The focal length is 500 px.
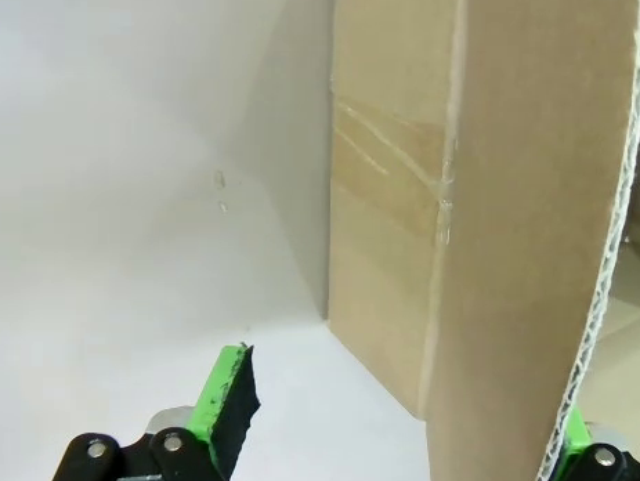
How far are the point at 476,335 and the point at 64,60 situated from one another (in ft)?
0.668

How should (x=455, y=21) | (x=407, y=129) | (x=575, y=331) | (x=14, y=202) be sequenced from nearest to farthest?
1. (x=575, y=331)
2. (x=455, y=21)
3. (x=407, y=129)
4. (x=14, y=202)

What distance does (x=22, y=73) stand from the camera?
7.51 inches

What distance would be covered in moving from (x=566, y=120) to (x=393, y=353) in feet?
0.497

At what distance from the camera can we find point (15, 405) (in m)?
0.236

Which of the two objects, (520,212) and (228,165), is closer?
(520,212)

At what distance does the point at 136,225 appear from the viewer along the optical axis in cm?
24.0

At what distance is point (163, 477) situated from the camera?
0.283 feet

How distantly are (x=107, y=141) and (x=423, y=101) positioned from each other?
147 mm

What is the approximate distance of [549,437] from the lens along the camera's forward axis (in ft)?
0.320

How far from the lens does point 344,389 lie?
1.118ft

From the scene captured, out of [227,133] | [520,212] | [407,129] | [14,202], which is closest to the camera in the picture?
[520,212]

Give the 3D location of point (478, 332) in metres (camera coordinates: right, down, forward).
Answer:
(0.045, 0.026, 0.135)

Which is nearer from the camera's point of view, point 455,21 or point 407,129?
point 455,21

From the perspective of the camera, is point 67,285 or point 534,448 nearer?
point 534,448

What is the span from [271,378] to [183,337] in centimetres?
6.7

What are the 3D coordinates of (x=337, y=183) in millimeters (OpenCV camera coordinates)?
(9, -30, 263)

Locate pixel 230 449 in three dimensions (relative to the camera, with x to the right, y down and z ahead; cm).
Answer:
(-2.2, 5.0, 11.2)

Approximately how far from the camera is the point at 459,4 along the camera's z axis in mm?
130

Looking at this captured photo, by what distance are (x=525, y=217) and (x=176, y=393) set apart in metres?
0.239

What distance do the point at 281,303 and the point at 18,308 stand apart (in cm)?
14.9

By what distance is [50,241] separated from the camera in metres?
0.222

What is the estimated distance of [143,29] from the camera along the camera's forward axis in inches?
8.23
